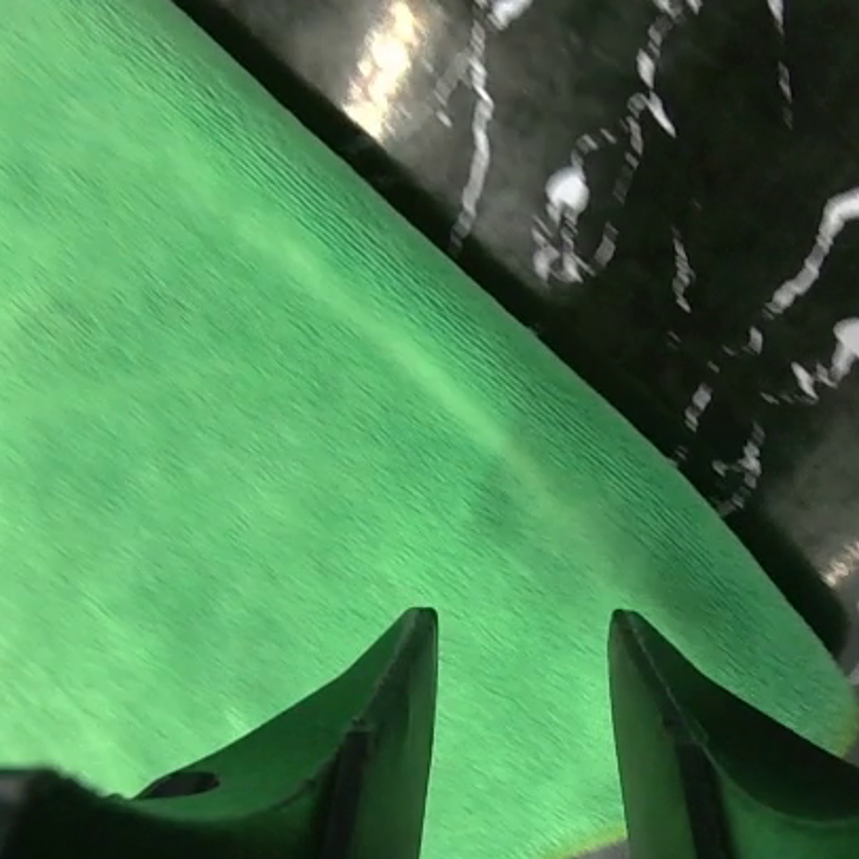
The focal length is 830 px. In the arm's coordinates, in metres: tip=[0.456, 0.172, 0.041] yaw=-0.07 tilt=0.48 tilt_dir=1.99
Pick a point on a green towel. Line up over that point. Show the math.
Green towel: at (187, 417)
Spot straight below the gripper: (549, 563)
Offset right in the picture ~ -0.080 m
Offset up in the picture ~ 0.025 m
Picture right, in the arm's axes = (cos(yaw), sin(yaw)) = (cos(-0.07), sin(-0.07)) = (0.998, -0.070)
Picture up, in the arm's axes = (-sin(yaw), cos(yaw)) = (0.070, 0.998)
Move = offset right * picture right + offset up * picture up = -0.080 * (0.998, -0.070) + 0.025 * (0.070, 0.998) = (-0.078, 0.031) m
Target = tip + move = (0.456, 0.172) + (-0.078, 0.031) = (0.378, 0.203) m
Distance to move = sqrt((-0.078)**2 + 0.031**2) = 0.084 m
Lined up already (within 0.02 m)? 0.084 >= 0.02, so no
